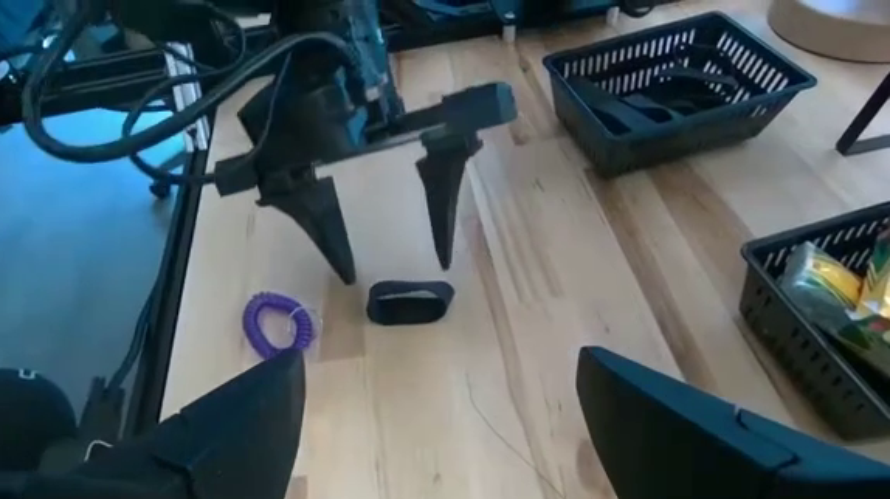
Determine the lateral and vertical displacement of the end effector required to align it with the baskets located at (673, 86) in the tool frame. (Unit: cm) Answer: 21.2 to the right, then 5.9 up
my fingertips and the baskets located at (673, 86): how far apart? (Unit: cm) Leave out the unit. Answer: 41.3
